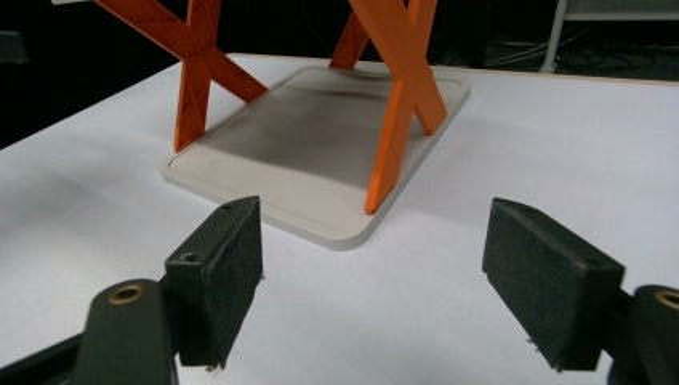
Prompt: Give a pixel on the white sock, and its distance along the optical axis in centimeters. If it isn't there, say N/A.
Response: N/A

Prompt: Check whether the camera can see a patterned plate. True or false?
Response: false

Prompt: Find a flat base plate and give the pixel. If it isn't there, say N/A.
Response: (313, 145)

